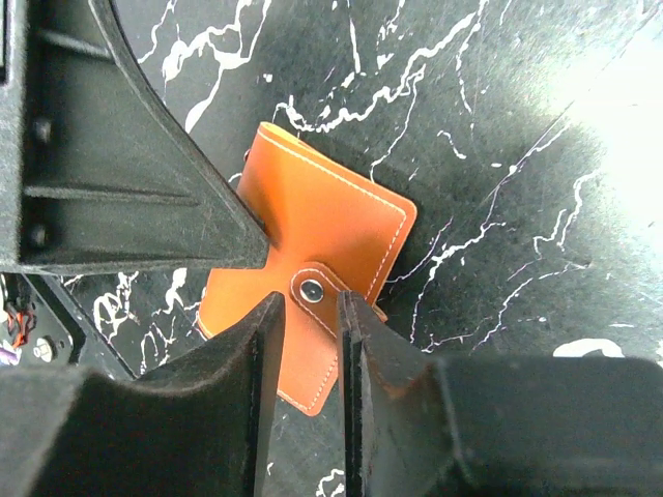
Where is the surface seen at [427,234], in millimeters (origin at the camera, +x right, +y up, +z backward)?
(36, 7, -154)

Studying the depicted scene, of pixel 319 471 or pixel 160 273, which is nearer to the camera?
pixel 319 471

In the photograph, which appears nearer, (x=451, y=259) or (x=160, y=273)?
(x=451, y=259)

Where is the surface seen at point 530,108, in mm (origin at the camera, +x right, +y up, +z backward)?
(64, 46, -129)

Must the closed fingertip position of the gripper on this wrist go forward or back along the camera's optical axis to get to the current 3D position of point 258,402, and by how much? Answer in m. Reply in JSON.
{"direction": "back", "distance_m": 0.057}

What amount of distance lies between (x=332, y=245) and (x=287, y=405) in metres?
0.098

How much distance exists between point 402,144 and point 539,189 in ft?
0.163

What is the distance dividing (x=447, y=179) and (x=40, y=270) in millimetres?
131

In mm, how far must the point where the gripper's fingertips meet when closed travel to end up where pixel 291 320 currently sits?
25

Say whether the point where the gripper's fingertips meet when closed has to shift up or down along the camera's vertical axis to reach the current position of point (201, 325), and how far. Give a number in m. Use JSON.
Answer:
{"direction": "down", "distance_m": 0.019}

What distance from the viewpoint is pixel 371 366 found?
7.9 cm

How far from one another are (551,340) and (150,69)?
21.8 centimetres

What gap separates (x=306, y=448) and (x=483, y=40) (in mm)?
195

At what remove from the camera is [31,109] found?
101mm

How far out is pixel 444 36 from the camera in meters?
0.137

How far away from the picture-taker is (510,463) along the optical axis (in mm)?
29

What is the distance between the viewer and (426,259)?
156 mm

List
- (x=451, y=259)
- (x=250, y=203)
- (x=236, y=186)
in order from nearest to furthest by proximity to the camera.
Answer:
(x=451, y=259) < (x=250, y=203) < (x=236, y=186)

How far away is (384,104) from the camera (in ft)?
0.498

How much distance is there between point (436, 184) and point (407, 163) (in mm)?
14

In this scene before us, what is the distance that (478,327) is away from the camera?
0.152m

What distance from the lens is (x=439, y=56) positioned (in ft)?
0.457

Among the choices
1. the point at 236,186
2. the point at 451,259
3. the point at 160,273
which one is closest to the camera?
the point at 451,259

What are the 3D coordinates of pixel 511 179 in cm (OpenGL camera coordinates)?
(6.0, 2.4, -13.6)

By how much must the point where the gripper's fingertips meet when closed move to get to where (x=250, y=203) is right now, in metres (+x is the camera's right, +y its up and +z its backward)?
(-0.026, 0.037, -0.022)

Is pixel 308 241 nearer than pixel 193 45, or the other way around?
pixel 308 241

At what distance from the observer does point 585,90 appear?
4.79 inches
